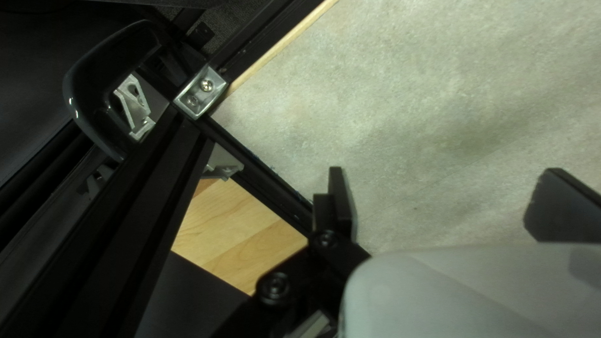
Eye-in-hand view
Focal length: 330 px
Based on the photo, the length of the metal bracket at column 203, row 90 is estimated at 3 centimeters.
Relative to the camera, the metal bracket at column 203, row 90 sits at a depth of 23 centimeters.
The real width of the metal bracket at column 203, row 90 is roughly 2 centimeters.
